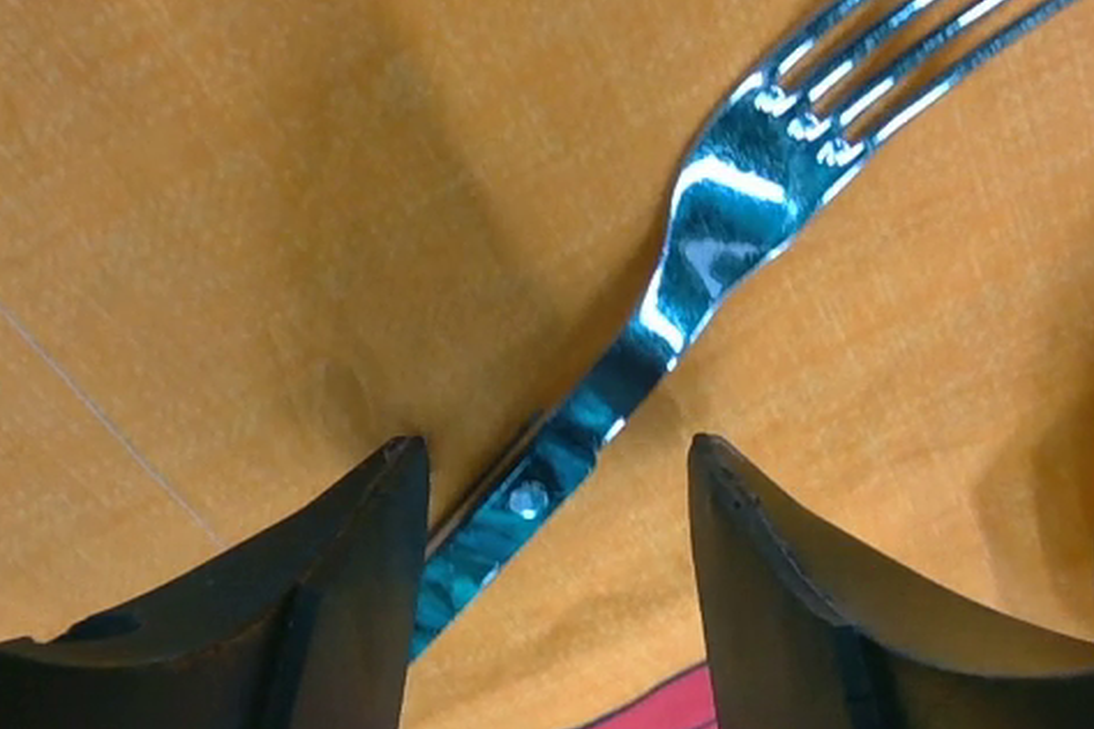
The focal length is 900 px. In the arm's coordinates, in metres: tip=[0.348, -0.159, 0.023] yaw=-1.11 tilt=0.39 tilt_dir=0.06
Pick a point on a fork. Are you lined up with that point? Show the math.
Fork: pixel (721, 229)
Spot straight below the gripper: (555, 461)
Gap right in the picture ≈ 0.025 m
Gap up in the picture ≈ 0.040 m
Picture right, in the arm's axes = (cos(yaw), sin(yaw)) = (cos(-1.11), sin(-1.11)) = (0.445, -0.896)
Picture up, in the arm's axes = (-sin(yaw), cos(yaw)) = (0.896, 0.445)
Move = gap right × picture right + gap up × picture up = 0.025 × (0.445, -0.896) + 0.040 × (0.896, 0.445) = (0.047, -0.005) m
Goal = tip + move = (0.348, -0.159) + (0.047, -0.005) = (0.395, -0.164) m
Length of the move = √(0.047² + (-0.005)²) = 0.047 m
Lined up (within 0.02 m)? 0.047 ≥ 0.02, so no
